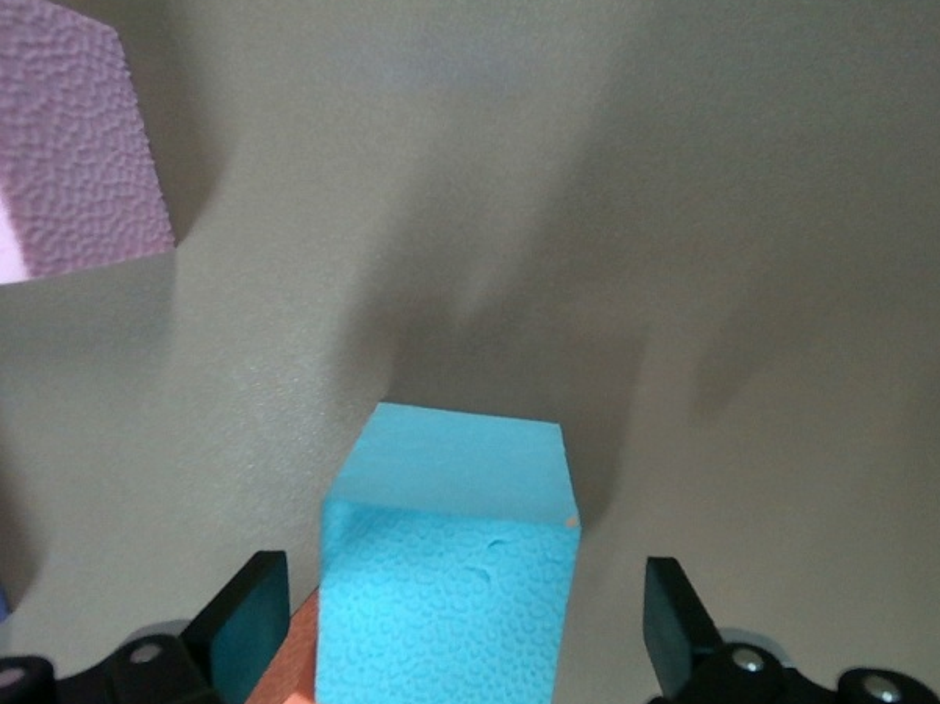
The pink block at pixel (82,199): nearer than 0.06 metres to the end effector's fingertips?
No.
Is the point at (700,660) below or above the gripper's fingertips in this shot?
Below.
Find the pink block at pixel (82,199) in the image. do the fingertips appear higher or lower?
Lower.
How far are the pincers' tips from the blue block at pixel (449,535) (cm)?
Roughly 3.5 centimetres.
